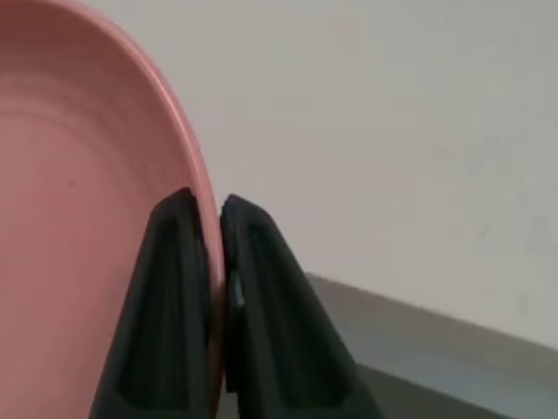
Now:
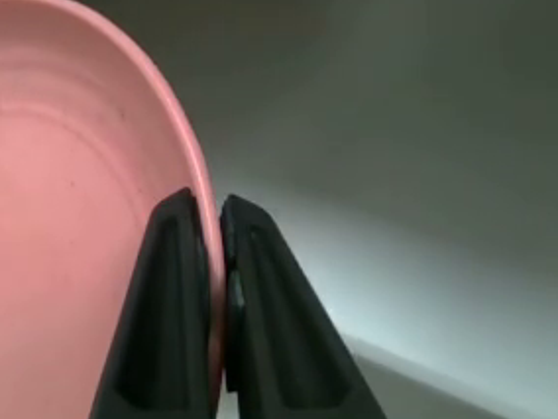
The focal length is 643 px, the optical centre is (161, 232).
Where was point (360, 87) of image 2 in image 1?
hidden
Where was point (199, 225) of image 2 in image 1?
on the gripper
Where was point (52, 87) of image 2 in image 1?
moved
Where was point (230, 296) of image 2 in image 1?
on the gripper
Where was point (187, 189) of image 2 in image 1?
on the gripper
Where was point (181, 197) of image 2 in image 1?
on the gripper
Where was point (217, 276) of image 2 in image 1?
on the gripper
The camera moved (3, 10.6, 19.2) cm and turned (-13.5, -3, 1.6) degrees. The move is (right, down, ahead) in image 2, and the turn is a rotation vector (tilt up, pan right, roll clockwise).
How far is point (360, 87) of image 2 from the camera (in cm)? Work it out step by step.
Same point in image 1: hidden, so can't triangulate
Depth by eye ≈ 43.3 cm
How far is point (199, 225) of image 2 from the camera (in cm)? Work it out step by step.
Same point in image 1: it moves with the camera, so can't triangulate
Depth by eye ≈ 11.3 cm
